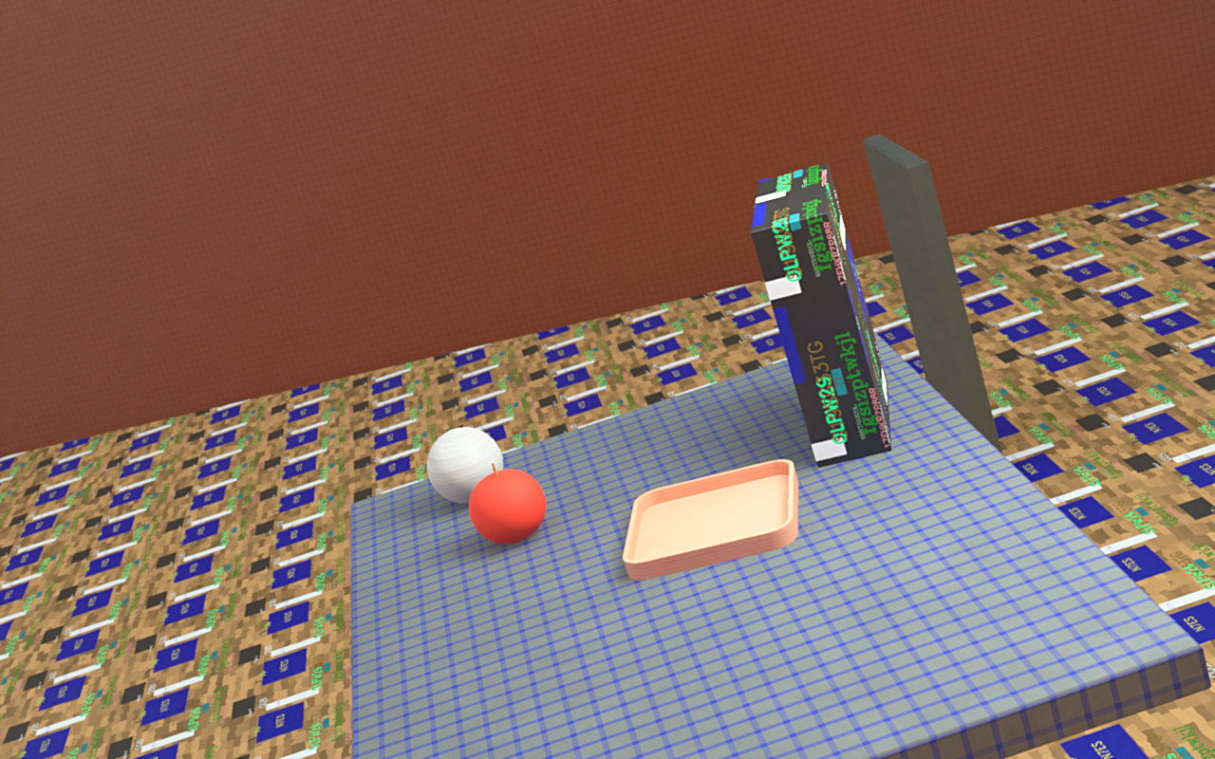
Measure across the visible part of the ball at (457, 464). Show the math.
Physical size ≈ 6.5 cm
Edge pixels: (434, 488), (488, 436)
Apparent size = √((488 - 434)² + (488 - 436)²) = 75 px
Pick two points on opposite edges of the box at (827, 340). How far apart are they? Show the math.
Physical size ≈ 24.5 cm
Edge pixels: (783, 175), (859, 457)
Apparent size = √((859 - 783)² + (457 - 175)²) = 292 px
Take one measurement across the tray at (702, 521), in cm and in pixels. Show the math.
Physical size ≈ 13.9 cm
Edge pixels: (626, 540), (797, 499)
Apparent size = √((797 - 626)² + (540 - 499)²) = 176 px
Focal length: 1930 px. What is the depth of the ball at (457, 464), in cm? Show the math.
Depth = focal length · physical size / apparent size = 1930 · 6.5 / 75 = 167.3 cm
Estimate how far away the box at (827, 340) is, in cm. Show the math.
Depth = focal length · physical size / apparent size = 1930 · 24.5 / 292 = 161.9 cm
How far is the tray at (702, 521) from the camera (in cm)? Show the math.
Depth = focal length · physical size / apparent size = 1930 · 13.9 / 176 = 152.4 cm
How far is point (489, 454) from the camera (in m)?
1.676
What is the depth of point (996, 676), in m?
1.156
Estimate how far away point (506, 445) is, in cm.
385.1
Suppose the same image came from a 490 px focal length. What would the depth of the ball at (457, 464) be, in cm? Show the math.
Depth = focal length · physical size / apparent size = 490 · 6.5 / 75 = 42.5 cm
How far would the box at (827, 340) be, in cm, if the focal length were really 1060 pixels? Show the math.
Depth = focal length · physical size / apparent size = 1060 · 24.5 / 292 = 88.9 cm
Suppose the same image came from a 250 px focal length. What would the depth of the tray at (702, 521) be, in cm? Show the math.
Depth = focal length · physical size / apparent size = 250 · 13.9 / 176 = 19.7 cm
